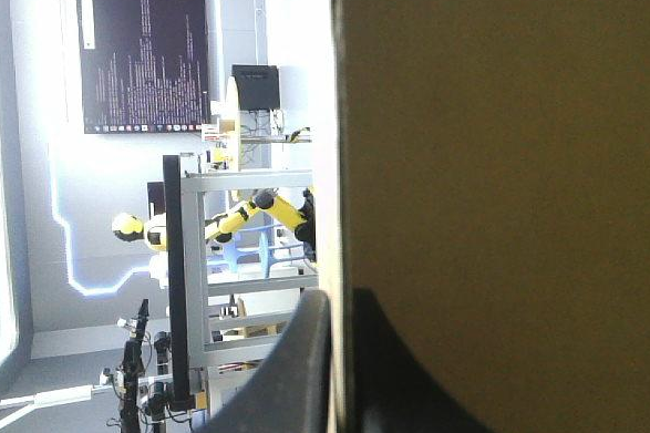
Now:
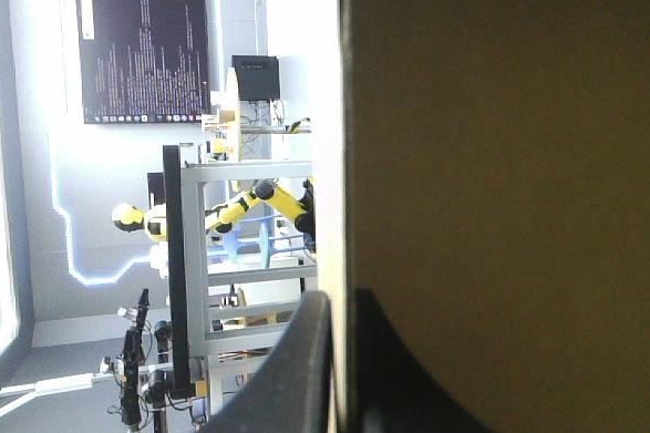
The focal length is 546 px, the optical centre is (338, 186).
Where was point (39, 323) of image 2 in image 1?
[38, 334]
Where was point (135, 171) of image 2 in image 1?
[135, 180]
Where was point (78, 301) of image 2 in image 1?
[77, 312]
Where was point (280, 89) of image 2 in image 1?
[280, 98]
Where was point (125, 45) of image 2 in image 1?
[126, 55]
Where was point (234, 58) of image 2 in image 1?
[234, 67]
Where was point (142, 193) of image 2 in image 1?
[142, 202]
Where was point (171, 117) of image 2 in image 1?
[171, 127]
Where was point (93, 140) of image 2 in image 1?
[93, 149]
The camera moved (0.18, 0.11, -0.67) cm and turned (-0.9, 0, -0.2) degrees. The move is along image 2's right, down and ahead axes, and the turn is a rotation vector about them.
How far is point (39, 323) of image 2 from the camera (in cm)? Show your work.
In image 1: (38, 334)
Lens distortion: small
With the camera's turn undone = (38, 334) rotated by (0.9, 0, 0.2) degrees = (39, 324)
Disparity in y = 324 - 323 = 1 px, too small to triangulate
Depth ~ 498.4 cm
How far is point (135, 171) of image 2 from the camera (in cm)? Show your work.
In image 1: (135, 180)
Lens distortion: small
With the camera's turn undone = (135, 180) rotated by (0.9, 0, 0.2) degrees = (135, 171)
Disparity in x = 135 - 135 = 0 px, too small to triangulate
Depth ~ 509.9 cm
